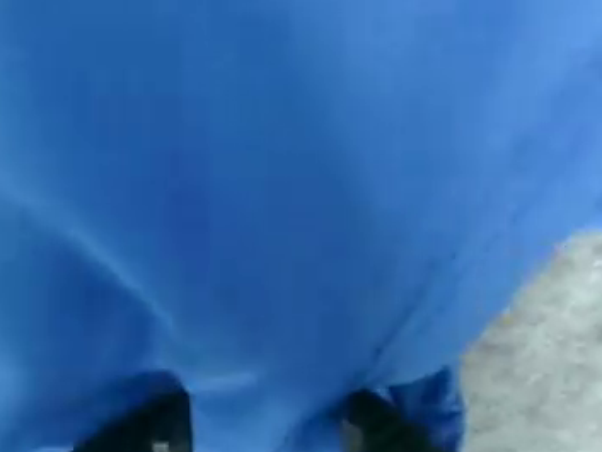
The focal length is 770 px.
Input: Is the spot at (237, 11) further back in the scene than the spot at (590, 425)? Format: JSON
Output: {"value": false}
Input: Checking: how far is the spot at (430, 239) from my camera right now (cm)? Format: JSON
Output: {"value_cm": 12.5}
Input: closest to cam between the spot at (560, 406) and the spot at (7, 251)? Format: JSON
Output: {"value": "spot at (7, 251)"}
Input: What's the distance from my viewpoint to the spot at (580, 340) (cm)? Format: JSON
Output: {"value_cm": 15.5}
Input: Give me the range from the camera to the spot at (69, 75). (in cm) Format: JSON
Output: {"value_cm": 10.2}
